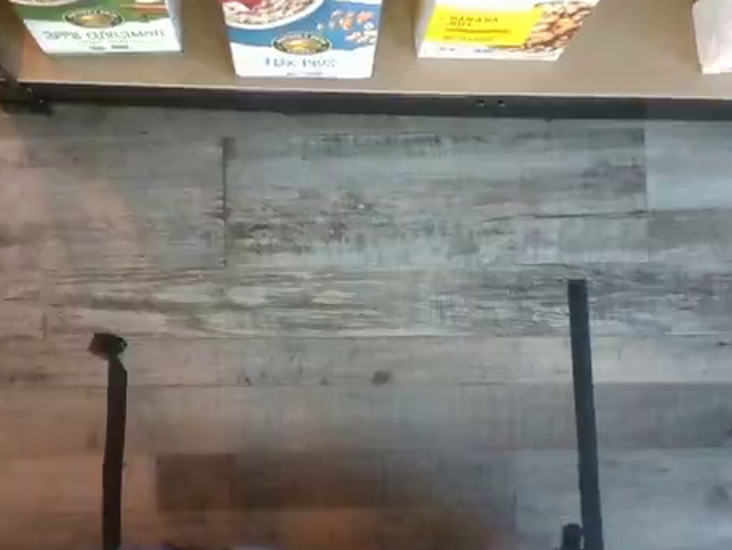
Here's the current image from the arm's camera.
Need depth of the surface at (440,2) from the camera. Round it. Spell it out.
thirty-one inches

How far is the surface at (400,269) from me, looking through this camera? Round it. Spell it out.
thirty-eight inches

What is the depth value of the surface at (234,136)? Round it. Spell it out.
thirty-eight inches

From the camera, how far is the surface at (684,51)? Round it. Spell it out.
thirty-seven inches

